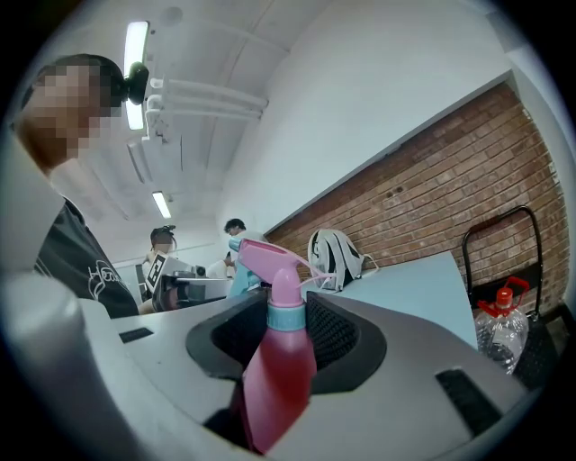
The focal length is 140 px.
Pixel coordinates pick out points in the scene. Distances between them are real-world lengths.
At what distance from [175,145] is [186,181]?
0.971 m

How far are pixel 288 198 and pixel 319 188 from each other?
0.389 metres

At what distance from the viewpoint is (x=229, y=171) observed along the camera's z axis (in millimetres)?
2607

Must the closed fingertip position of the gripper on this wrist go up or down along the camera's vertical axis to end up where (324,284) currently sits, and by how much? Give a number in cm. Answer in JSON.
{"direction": "down", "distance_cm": 27.9}

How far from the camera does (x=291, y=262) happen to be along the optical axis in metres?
0.109

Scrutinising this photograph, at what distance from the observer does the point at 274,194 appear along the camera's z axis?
1487 millimetres

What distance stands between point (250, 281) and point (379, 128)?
38.38 inches

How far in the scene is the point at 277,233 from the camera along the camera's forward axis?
1812 mm

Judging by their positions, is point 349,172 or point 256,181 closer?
point 349,172

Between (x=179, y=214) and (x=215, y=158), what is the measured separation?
2396mm

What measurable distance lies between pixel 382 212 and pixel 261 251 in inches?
37.81

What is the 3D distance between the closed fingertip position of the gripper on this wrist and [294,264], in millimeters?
27

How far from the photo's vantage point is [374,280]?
27.72 inches

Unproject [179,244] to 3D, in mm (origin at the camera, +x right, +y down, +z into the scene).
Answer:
(-3102, 461, 3262)

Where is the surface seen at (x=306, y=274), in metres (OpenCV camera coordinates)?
(0.204, 0.517, 1.479)

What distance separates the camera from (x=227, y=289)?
0.151 meters

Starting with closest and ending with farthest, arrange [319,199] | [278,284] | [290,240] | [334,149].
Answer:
1. [278,284]
2. [334,149]
3. [319,199]
4. [290,240]

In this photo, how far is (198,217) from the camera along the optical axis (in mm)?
3809

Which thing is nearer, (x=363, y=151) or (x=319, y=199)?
(x=363, y=151)

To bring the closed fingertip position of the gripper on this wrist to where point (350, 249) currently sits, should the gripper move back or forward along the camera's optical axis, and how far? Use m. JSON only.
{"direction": "forward", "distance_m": 0.793}

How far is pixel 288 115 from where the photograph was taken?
112.4 cm

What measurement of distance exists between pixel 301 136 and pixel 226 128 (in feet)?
4.937

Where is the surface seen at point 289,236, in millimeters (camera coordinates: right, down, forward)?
(12, 97, 1629)

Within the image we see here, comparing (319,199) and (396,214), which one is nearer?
(396,214)

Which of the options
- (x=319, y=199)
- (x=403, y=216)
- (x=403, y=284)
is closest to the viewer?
(x=403, y=284)

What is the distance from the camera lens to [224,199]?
3.138 m

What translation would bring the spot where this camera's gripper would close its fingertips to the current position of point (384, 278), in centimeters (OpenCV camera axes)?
(56.6, 23.9, 55.9)
